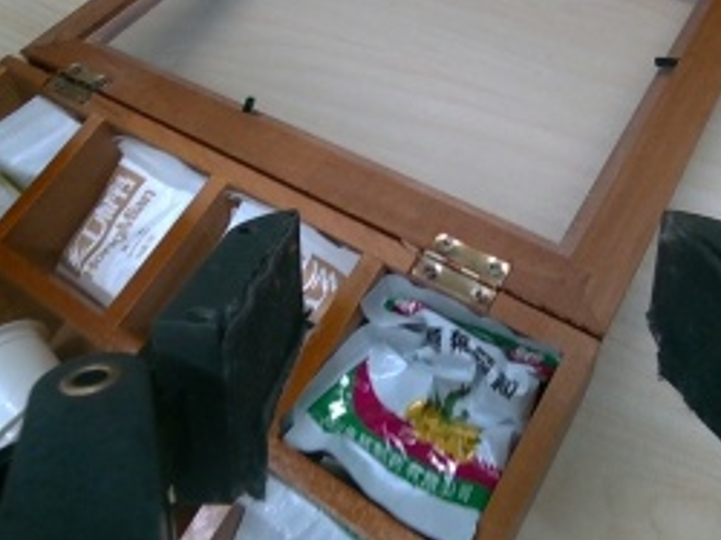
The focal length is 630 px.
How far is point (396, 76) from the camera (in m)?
0.28
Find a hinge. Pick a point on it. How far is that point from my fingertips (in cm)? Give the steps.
Where the fingertips would meet: pixel (472, 247), depth ≈ 11.2 cm
Hinge: pixel (459, 270), depth ≈ 17.7 cm
Forward = object depth − fingertip depth = 17.7 − 11.2 = 6.5 cm
Right of the fingertips ≈ 0.2 cm
Down from the fingertips ≈ 1.0 cm
Total distance = √(forward² + right² + down²) = √(6.5² + 0.2² + 1.0²) = 6.6 cm
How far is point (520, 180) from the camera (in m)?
0.24
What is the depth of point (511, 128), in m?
0.26
